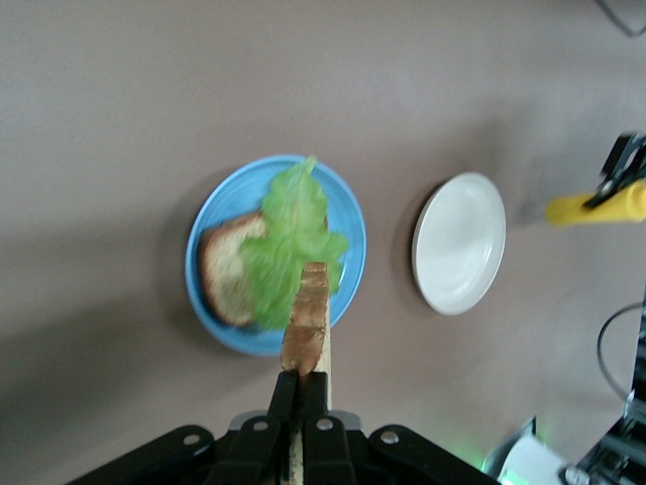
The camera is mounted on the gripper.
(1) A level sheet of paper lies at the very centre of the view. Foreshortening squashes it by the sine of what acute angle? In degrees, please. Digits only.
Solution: 54
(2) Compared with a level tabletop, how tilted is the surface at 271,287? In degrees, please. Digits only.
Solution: 38
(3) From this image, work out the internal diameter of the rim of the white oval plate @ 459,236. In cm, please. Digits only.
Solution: 18.7
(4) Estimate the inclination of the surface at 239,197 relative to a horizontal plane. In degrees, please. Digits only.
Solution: 9
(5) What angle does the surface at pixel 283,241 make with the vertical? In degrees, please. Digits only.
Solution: 58
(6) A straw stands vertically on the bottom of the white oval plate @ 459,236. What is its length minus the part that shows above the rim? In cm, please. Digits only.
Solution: 1.8
